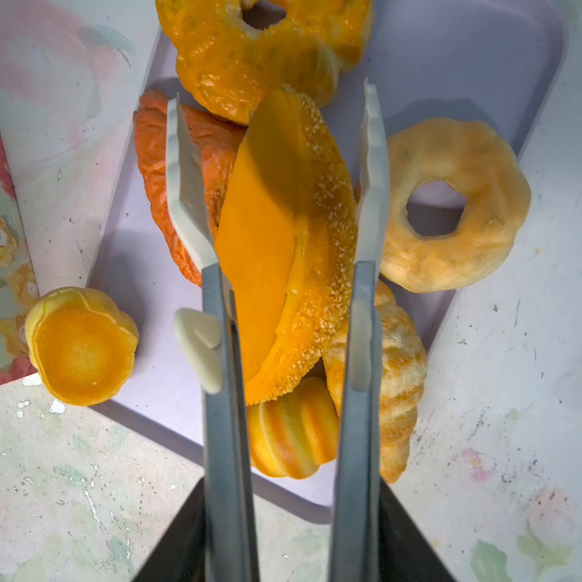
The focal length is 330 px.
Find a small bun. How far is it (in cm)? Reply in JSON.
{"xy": [82, 345], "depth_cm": 23.7}
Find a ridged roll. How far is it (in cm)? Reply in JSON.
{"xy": [291, 428], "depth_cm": 22.1}
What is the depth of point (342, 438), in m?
0.072
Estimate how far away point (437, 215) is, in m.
0.237
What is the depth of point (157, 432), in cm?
28.5
